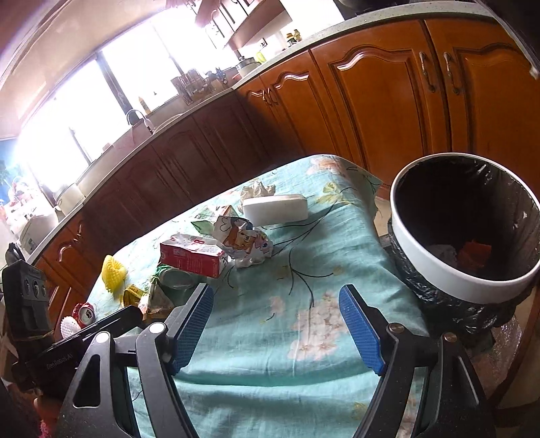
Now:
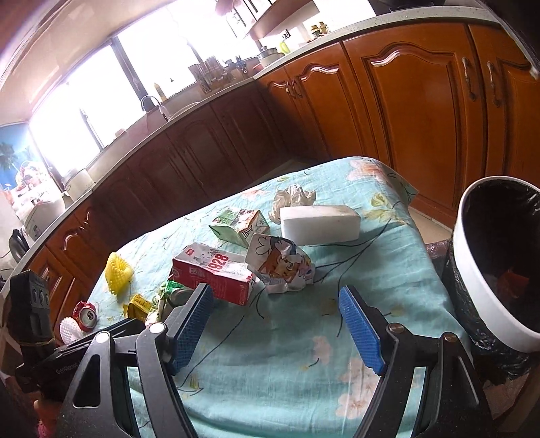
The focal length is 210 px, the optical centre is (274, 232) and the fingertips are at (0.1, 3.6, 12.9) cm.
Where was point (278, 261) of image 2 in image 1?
[237, 234]
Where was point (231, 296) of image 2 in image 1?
[206, 271]
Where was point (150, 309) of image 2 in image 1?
[142, 294]
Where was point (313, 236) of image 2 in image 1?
[268, 218]
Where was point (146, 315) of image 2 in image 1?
[140, 300]
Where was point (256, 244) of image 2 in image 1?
[220, 223]
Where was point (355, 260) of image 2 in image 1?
[305, 236]
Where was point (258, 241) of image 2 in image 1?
[222, 221]
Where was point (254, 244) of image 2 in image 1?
[218, 223]
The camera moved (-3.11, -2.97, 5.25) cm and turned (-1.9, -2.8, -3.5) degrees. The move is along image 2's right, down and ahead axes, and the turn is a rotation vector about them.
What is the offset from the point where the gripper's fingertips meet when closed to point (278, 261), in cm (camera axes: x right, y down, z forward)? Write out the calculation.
In image 1: (237, 234)
Lens distortion: small
Without the rotation = (237, 234) rotated by (1.9, 2.8, 3.5) degrees = (248, 225)
Shift in y = 225 - 261 = -36 px
Pixels from centre = 225 - 232 = -7 px
Depth = (focal length * move down - pixels from centre * move ahead) / shift = (210 * (-2.97) - (-7) * 5.25) / (-36) = (-623.7 - (-36.75)) / (-36) = -586.95 / (-36) = 16.3 cm
Right of the camera = (x - centre x) * depth / focal length = (278 - 274) * 16.3 / 210 = 0.3 cm
Down from the camera = (y - centre y) * depth / focal length = (261 - 232) * 16.3 / 210 = 2.3 cm
From the fingertips = (right, down, depth) - fingertips = (0.3, 2.3, 16.3) - (0.1, 3.6, 12.9) = (0.2, -1.3, 3.4) cm
Between the fingers? no
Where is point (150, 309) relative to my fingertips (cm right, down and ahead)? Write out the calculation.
In image 1: (142, 294)
Lens distortion: too large to triangulate
Estimated depth ~ 24.6 cm
Right of the camera ~ -17.8 cm
Down from the camera ~ 11.1 cm
From the fingertips = (right, down, depth) - fingertips = (-17.8, 11.1, 24.6) - (0.1, 3.6, 12.9) = (-17.9, 7.5, 11.7) cm
Between the fingers? no
